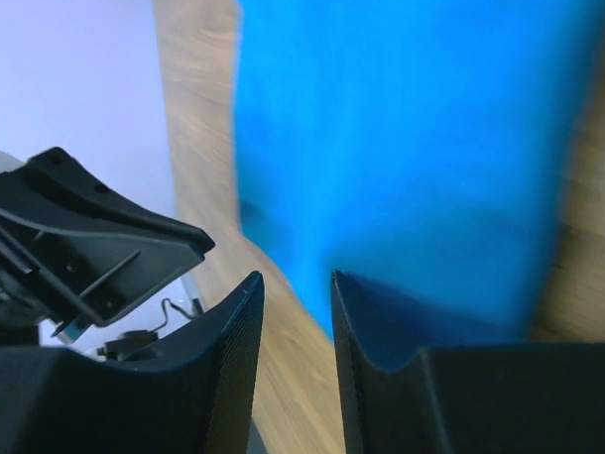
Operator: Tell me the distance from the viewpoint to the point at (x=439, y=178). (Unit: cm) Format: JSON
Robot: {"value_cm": 10.8}
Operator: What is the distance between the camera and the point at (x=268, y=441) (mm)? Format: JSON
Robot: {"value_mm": 380}
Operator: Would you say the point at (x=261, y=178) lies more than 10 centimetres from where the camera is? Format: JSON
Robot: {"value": true}
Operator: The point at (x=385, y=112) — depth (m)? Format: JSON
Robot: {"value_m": 0.124}
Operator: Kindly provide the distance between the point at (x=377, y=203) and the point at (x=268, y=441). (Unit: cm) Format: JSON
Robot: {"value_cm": 33.3}
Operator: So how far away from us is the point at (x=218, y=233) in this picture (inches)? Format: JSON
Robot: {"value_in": 16.7}
